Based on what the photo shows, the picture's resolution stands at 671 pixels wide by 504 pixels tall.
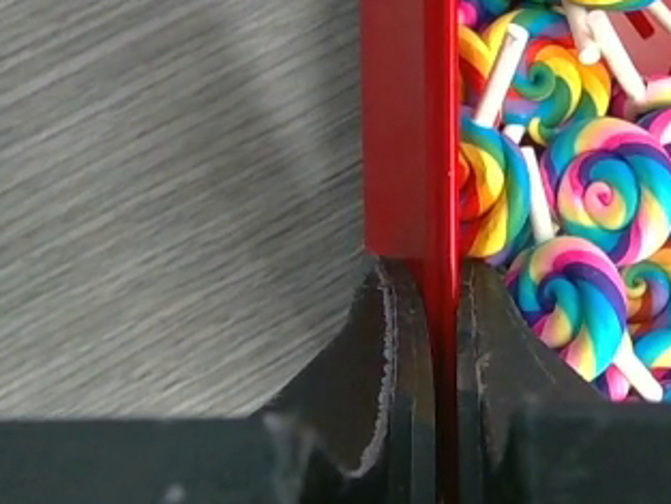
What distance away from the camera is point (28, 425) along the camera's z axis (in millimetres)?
37

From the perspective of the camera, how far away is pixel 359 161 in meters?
0.191

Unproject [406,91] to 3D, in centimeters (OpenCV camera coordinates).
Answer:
(1.1, -2.6, 13.3)

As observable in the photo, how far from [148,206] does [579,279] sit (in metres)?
0.095

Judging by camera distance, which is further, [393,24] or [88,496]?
[393,24]

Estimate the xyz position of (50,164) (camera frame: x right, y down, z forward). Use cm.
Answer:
(-5.9, -1.9, 18.6)

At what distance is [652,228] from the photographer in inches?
5.68

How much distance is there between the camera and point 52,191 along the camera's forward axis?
187mm

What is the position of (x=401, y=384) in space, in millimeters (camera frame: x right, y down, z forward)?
(7, 14, 91)

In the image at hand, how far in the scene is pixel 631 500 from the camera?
0.032 m

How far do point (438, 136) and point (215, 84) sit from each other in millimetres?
83

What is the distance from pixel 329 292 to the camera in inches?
7.65

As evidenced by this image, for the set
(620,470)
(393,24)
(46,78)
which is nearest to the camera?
(620,470)

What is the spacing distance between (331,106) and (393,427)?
0.122 m

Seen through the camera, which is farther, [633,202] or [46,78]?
[46,78]

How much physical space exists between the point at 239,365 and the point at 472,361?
105 mm

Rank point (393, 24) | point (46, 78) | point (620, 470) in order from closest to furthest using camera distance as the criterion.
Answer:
point (620, 470)
point (393, 24)
point (46, 78)

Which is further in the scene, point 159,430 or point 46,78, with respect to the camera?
point 46,78

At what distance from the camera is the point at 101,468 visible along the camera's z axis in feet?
0.117

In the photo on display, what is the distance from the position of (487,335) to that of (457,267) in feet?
0.052

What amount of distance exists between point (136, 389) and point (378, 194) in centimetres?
7.1

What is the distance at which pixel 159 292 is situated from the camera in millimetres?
191

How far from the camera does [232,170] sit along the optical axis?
0.621 ft
